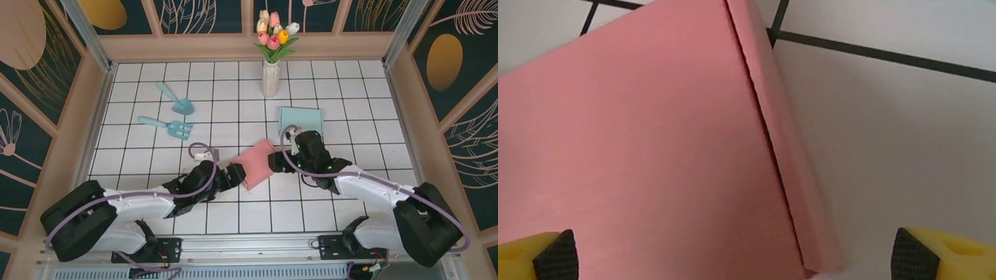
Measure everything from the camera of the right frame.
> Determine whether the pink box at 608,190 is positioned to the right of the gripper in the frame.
No
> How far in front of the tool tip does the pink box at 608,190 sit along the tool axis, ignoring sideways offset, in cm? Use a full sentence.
The approach-axis offset between the TCP and the pink box at 608,190 is 4.3 cm.
